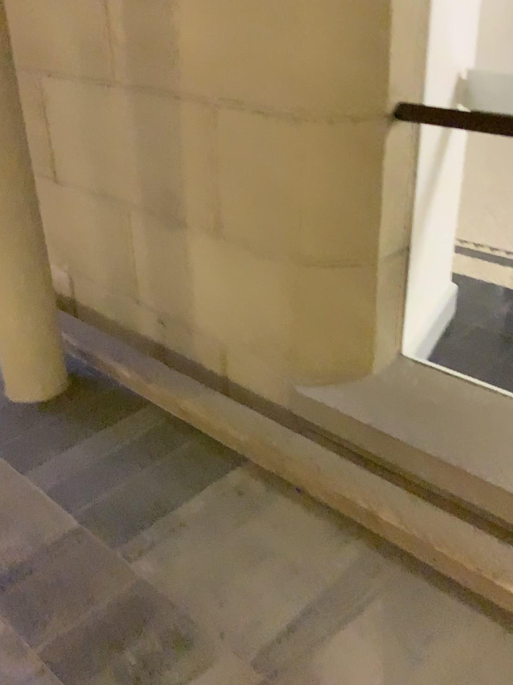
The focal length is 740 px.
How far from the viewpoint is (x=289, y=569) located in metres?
1.81

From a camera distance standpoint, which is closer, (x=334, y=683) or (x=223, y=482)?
(x=334, y=683)

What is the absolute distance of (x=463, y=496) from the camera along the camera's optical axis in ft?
6.51

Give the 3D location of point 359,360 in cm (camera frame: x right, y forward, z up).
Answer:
(32, 232, -6)

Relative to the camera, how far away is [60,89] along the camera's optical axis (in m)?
2.72

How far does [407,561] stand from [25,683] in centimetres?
92

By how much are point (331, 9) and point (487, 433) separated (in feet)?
3.92

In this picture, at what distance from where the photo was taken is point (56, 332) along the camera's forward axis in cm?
274

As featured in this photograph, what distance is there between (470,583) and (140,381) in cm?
124

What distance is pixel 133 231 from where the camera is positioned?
107 inches

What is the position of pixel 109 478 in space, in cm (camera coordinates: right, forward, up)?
(-43, 214, -39)

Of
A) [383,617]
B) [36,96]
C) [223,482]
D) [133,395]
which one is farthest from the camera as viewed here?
[36,96]

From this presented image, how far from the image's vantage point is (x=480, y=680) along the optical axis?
1539 mm

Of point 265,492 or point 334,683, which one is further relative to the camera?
point 265,492

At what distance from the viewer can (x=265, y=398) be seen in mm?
2484

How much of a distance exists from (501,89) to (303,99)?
2.70 ft

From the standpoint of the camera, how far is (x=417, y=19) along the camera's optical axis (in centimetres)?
196

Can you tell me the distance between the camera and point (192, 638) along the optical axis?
1640 millimetres

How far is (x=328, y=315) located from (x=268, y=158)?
0.50 m

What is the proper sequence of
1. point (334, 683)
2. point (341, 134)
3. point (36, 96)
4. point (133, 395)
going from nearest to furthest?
1. point (334, 683)
2. point (341, 134)
3. point (133, 395)
4. point (36, 96)

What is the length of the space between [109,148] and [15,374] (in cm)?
87

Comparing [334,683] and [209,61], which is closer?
[334,683]

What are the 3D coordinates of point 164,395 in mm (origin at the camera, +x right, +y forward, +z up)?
(-301, 2418, -173)
